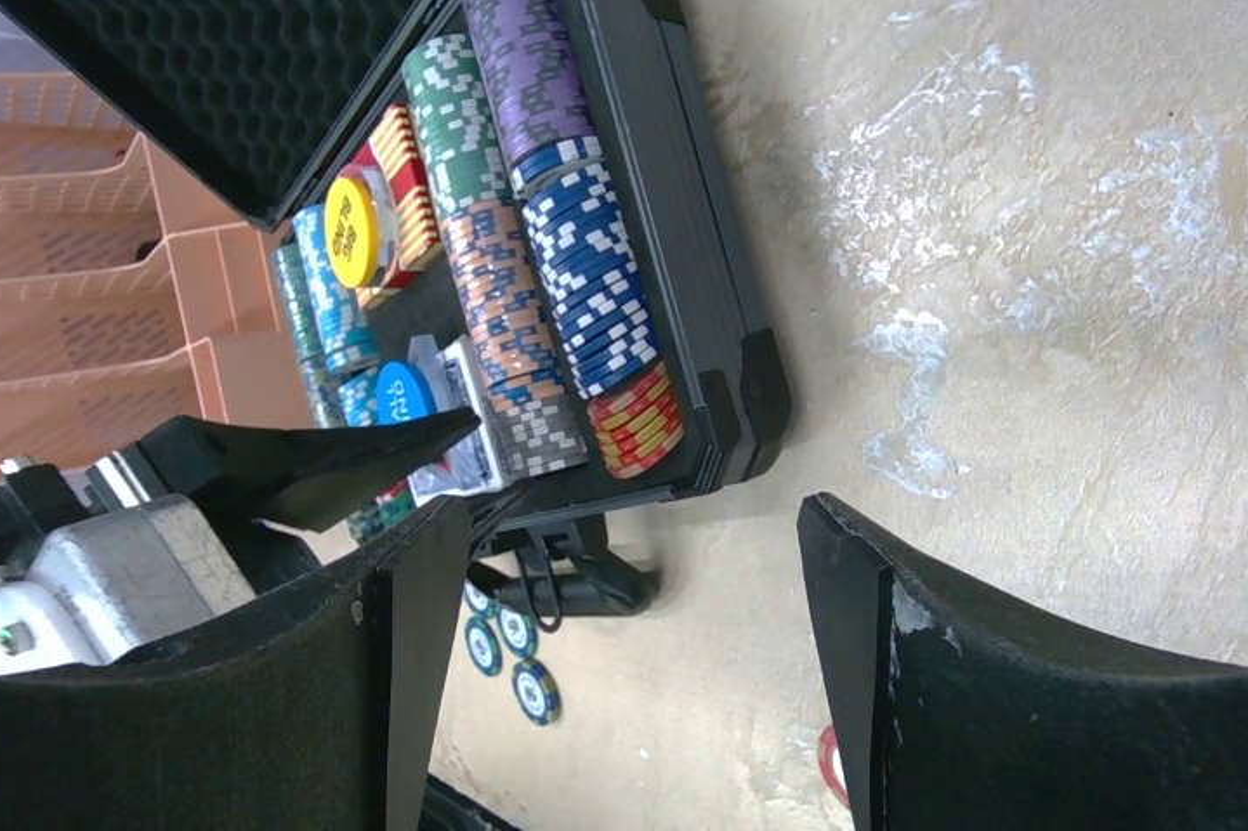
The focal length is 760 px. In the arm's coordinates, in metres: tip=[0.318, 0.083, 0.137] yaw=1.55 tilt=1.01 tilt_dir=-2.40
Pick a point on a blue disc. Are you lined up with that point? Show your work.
Blue disc: pixel (486, 653)
Going straight down, the gripper lands at: (941, 411)
Offset right in the picture ≈ -0.283 m
Offset up in the picture ≈ -0.205 m
Picture right, in the arm's axes = (cos(yaw), sin(yaw)) = (cos(1.55), sin(1.55)) = (0.021, 1.000)
Picture up, in the arm's axes = (-sin(yaw), cos(yaw)) = (-1.000, 0.021)
Move = offset right × picture right + offset up × picture up = -0.283 × (0.021, 1.000) + (-0.205) × (-1.000, 0.021) = (0.199, -0.287) m
Target = tip + move = (0.318, 0.083) + (0.199, -0.287) = (0.517, -0.204) m
Length of the move = √(0.199² + (-0.287)²) = 0.349 m
Lined up (within 0.02 m)? 0.349 ≥ 0.02, so no
